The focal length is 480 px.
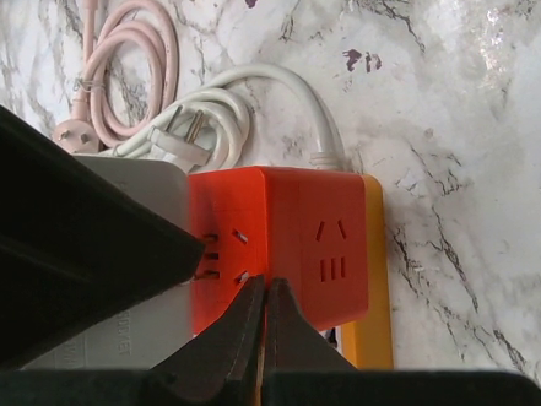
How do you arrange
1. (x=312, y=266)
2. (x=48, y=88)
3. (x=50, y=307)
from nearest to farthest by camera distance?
(x=50, y=307)
(x=312, y=266)
(x=48, y=88)

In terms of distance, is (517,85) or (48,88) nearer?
(517,85)

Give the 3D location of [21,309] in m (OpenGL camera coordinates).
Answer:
(-0.057, -0.025, -0.111)

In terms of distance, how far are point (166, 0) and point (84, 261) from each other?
0.832ft

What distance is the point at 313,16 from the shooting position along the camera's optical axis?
247 mm

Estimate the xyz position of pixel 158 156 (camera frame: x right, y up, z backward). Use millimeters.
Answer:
(-60, 25, -264)

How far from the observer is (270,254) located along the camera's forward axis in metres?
0.153

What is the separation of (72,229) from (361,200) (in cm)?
11.1

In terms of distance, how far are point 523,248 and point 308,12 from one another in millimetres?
154

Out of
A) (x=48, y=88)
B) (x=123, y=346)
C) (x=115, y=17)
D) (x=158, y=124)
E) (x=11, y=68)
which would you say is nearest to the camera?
(x=123, y=346)

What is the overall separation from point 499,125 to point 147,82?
0.242 meters

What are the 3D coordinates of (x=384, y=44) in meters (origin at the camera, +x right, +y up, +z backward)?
(0.052, 0.072, -0.221)

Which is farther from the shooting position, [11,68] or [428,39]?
[11,68]

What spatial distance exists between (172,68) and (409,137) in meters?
0.173

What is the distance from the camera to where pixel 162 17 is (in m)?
0.326

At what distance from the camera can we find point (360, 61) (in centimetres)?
23.0

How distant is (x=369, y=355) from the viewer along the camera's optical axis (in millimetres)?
208

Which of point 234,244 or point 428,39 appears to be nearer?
point 234,244

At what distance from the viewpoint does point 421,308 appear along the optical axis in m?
0.212

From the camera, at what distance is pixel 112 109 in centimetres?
37.7

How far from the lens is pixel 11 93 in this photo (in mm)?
504

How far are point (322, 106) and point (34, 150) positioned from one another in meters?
0.162

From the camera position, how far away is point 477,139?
0.194 meters
